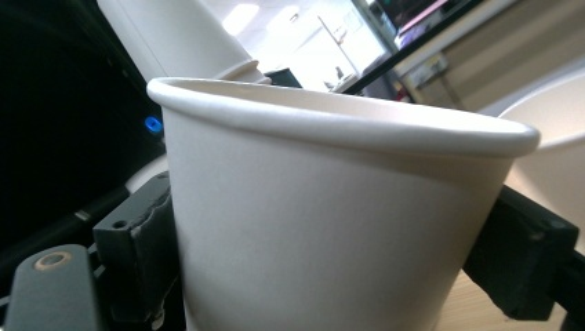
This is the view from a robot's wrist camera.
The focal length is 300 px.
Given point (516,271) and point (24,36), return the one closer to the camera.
point (516,271)
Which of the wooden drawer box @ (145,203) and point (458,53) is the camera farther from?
not in the image
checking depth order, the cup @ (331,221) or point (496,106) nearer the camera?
the cup @ (331,221)
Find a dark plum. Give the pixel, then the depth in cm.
no dark plum in this image
